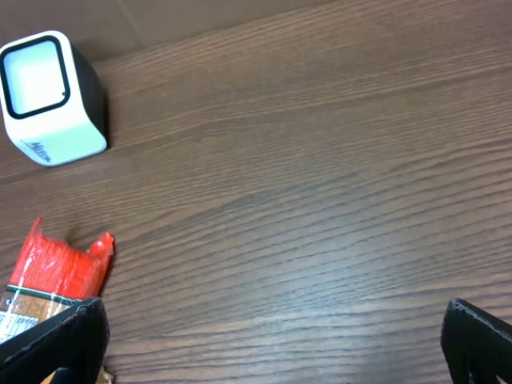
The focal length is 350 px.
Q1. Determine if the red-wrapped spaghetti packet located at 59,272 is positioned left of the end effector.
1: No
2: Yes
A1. 2

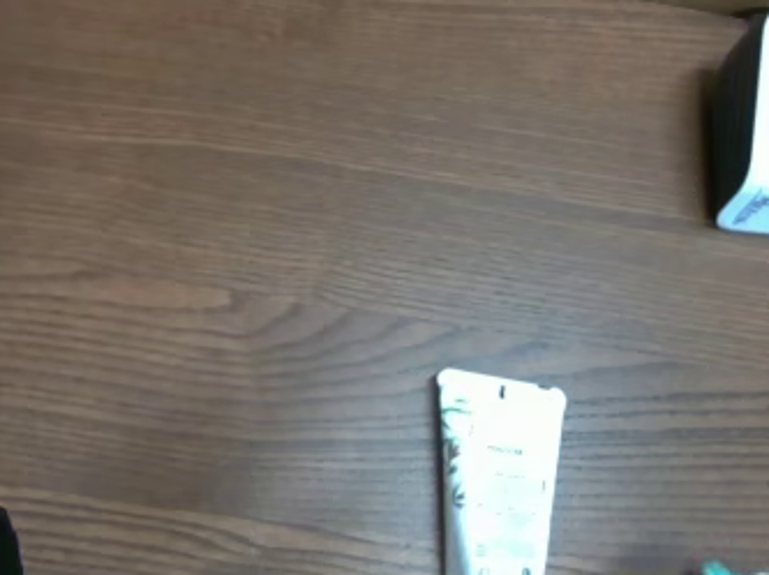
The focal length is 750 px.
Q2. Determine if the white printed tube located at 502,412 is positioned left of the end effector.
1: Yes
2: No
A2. 2

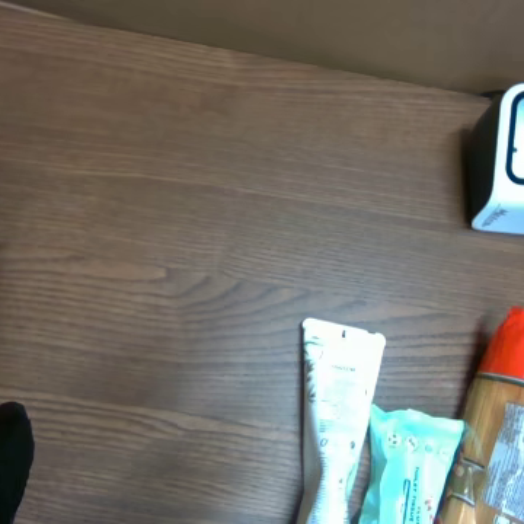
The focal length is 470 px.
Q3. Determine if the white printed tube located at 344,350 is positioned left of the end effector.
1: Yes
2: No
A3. 2

